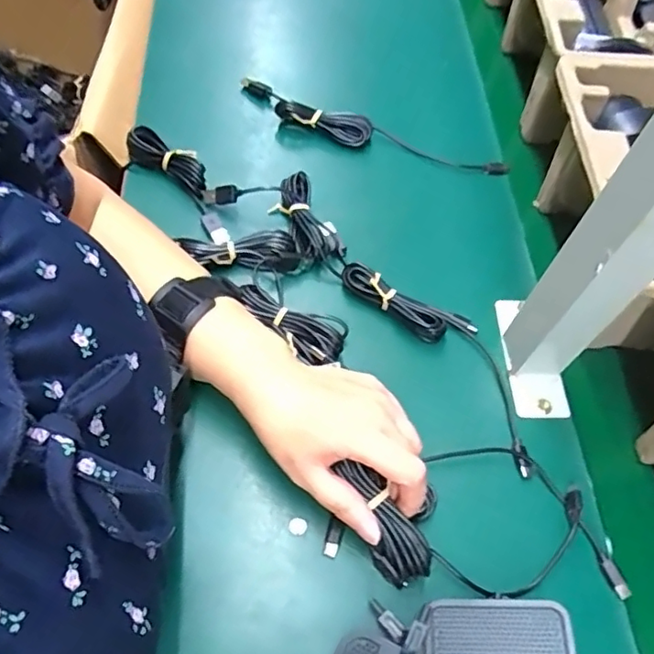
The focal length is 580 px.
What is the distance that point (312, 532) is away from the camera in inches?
14.85

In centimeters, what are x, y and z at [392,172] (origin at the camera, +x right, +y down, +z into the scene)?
(6.1, -14.5, 54.8)

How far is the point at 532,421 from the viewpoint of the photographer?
0.422 m

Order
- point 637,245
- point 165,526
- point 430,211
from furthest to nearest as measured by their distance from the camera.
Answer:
point 430,211
point 637,245
point 165,526

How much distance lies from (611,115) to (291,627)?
1.442 ft

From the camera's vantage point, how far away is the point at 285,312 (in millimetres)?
436

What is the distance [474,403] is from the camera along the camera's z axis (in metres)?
0.432

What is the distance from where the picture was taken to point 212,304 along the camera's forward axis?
1.245ft

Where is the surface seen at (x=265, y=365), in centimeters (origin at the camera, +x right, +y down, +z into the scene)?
(-3.8, 2.4, 36.3)

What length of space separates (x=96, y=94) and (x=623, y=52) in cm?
46.1

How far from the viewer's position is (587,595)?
0.374 m

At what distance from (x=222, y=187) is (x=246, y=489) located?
0.252m

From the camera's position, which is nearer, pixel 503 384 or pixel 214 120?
pixel 503 384

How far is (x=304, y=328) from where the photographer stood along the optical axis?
0.430 m

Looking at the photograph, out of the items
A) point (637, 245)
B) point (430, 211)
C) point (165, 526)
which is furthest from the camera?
point (430, 211)

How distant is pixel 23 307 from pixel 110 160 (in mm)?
330

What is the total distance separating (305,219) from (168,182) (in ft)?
0.417

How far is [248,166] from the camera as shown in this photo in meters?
0.544

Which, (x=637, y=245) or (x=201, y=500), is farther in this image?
(x=201, y=500)

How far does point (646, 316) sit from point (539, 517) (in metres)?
0.162

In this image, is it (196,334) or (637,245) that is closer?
(637,245)

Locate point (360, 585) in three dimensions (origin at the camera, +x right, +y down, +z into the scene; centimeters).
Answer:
(2.1, 16.0, 36.0)

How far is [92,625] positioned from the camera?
0.217 metres
